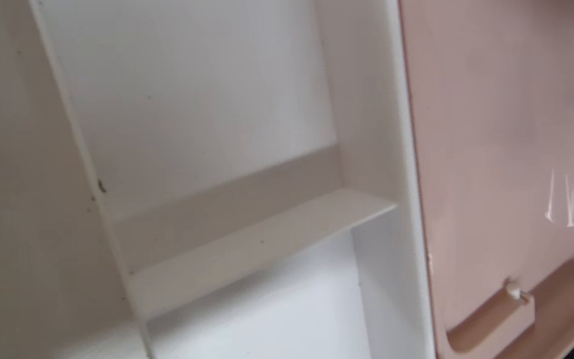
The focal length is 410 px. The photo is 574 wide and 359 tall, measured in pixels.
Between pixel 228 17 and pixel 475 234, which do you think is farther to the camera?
pixel 475 234

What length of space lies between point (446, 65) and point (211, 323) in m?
0.106

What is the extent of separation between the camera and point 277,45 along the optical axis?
0.114m

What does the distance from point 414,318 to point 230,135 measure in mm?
80

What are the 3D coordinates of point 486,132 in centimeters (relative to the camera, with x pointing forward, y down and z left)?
(15.1, -1.5, -7.0)

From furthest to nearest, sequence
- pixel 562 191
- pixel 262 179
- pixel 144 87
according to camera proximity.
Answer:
pixel 562 191, pixel 262 179, pixel 144 87

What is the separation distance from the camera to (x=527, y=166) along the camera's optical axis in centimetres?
16.9

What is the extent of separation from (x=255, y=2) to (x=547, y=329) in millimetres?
170

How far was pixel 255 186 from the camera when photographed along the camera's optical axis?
119mm

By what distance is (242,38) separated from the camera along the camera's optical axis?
0.109m

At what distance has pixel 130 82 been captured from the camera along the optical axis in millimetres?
98

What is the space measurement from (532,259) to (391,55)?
12.5 cm

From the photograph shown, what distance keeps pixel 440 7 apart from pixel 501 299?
11.0 cm

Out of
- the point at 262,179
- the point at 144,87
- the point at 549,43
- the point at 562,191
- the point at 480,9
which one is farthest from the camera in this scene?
the point at 562,191

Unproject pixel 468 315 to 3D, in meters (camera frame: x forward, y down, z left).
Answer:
(0.164, 0.050, -0.069)

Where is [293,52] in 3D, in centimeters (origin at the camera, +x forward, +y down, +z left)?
(11.7, -3.4, -0.1)

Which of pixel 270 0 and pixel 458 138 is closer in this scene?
pixel 270 0

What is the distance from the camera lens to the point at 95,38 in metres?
0.092

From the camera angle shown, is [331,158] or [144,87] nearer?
[144,87]

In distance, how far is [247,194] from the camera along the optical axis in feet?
0.389

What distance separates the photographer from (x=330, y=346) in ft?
0.467

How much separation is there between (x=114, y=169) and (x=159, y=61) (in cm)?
2.8

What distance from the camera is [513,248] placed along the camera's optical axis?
174 millimetres
